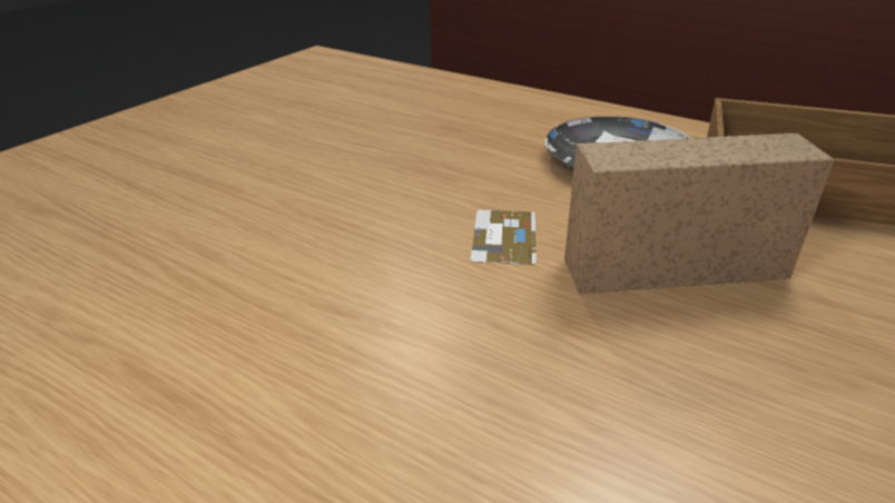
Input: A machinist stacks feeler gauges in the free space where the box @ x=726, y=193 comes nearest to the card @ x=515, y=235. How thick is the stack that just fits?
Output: Approximately 2.3 cm
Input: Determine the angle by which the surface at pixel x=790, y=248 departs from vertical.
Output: Approximately 0 degrees
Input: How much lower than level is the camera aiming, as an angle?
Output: Approximately 33 degrees
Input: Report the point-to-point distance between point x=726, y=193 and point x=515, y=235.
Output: Approximately 17.8 cm
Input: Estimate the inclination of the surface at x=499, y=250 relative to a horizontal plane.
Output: Approximately 0 degrees
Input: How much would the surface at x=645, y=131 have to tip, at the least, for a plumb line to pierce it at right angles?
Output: Approximately 35 degrees
